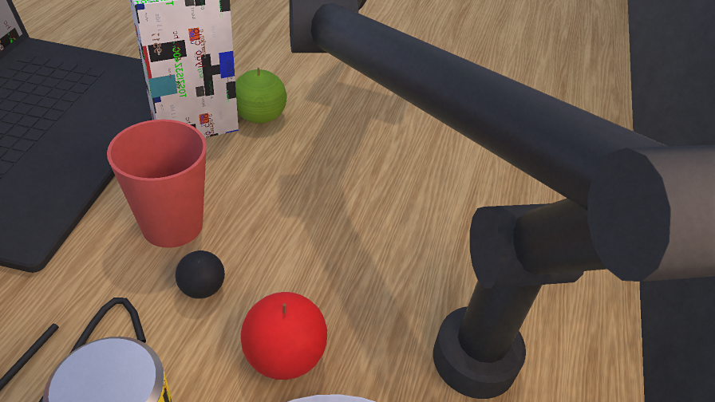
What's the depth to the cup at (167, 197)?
The camera is 50.9 centimeters from the cup at (167, 197).

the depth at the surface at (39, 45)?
Its depth is about 77.3 centimeters.

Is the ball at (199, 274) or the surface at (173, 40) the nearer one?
Going with the ball at (199, 274).

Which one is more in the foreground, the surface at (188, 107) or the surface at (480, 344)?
Should be the surface at (480, 344).

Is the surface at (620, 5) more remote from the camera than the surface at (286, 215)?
yes

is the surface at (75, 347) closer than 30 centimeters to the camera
no

